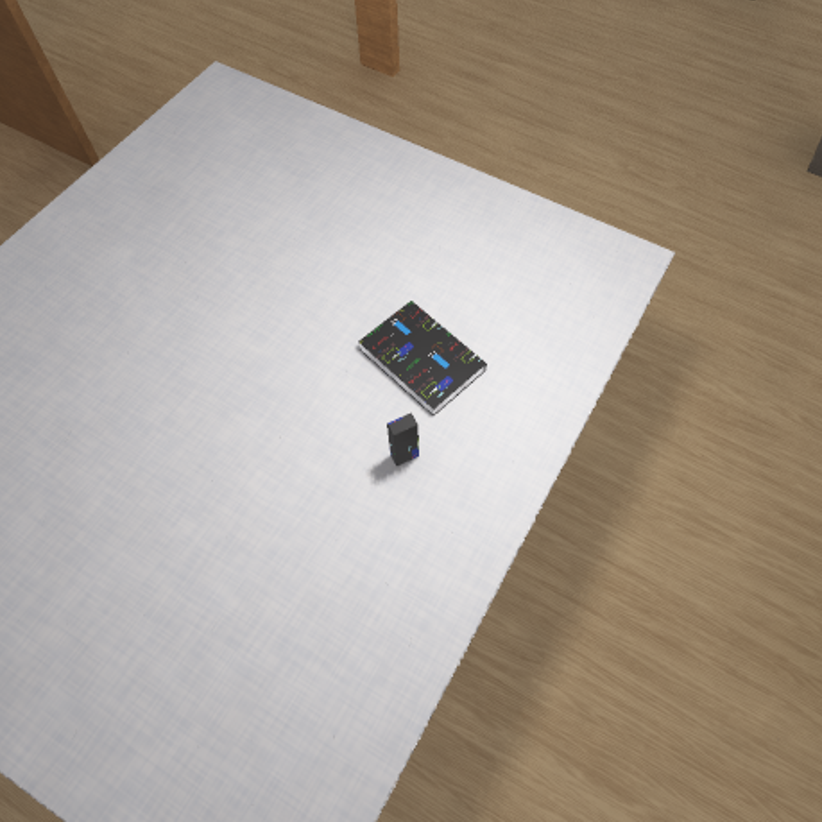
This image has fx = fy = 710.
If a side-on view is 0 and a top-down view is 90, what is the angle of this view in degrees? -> 62
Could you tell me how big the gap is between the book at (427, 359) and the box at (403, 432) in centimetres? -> 5.8
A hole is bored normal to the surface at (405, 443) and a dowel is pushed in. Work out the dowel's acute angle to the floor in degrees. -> 0
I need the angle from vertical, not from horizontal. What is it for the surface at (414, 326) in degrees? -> 90
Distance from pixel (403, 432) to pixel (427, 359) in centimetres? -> 18.8
